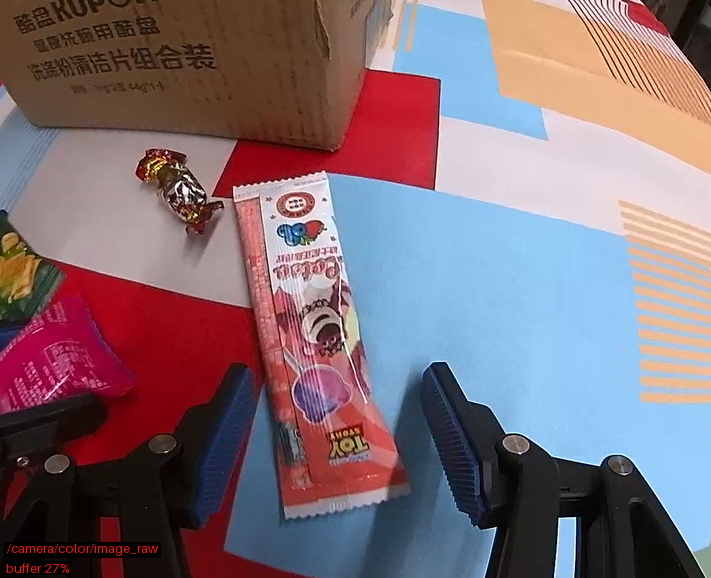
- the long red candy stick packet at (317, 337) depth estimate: 12 cm
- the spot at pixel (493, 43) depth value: 21 cm
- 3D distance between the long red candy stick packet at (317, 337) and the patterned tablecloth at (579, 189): 15 cm
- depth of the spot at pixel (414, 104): 18 cm
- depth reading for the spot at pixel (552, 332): 13 cm
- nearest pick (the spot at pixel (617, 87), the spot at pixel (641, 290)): The spot at pixel (641, 290)
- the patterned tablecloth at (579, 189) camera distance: 16 cm
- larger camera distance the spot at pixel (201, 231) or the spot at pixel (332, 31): The spot at pixel (201, 231)
